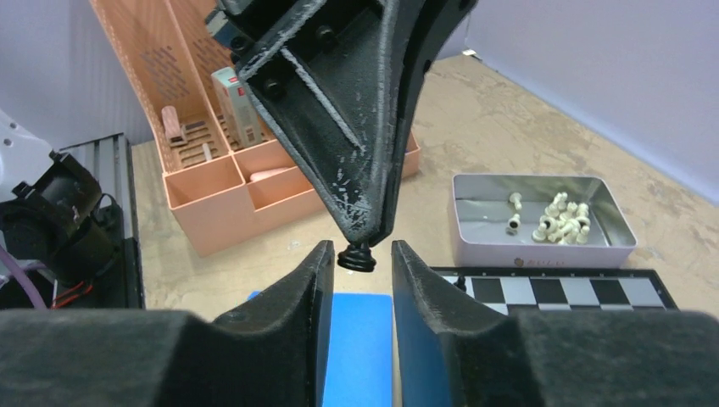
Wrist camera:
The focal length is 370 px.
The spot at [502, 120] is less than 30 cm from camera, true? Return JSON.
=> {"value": false}
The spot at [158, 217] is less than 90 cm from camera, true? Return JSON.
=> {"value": true}
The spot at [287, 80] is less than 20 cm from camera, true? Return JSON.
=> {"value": true}
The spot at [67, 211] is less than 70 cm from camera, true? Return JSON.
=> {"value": true}
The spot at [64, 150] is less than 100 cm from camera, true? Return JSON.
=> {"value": true}
